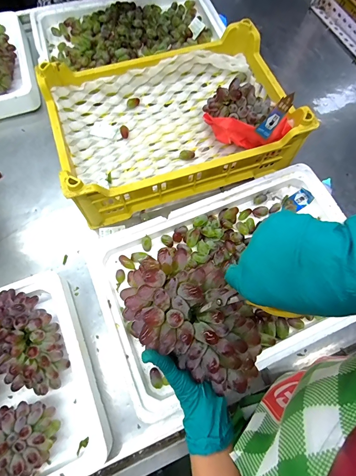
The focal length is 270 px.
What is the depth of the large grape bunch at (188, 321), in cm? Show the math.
Edges: (128, 273), (257, 355)
Physical size ≈ 17.7 cm
Apparent size = √((257 - 128)² + (355 - 273)²) = 153 px
Depth = focal length · physical size / apparent size = 270 · 17.7 / 153 = 31.2 cm
